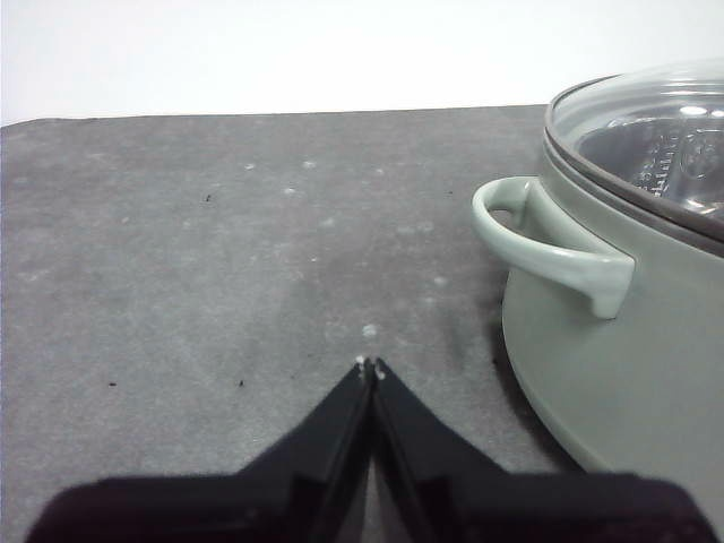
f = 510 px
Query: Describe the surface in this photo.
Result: It is a dark grey, slightly mottled surface with a few small specks and pale spots, in front of a plain white background.
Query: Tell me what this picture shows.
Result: A large pale grey-green pot-like container with a side handle and a clear lid stands at the right of a mostly bare grey surface, with dark gripper fingers at the bottom edge.
Query: Please identify which of the lid located at 651,140 and the surface at 341,518 is nearest the camera.
Result: the surface at 341,518
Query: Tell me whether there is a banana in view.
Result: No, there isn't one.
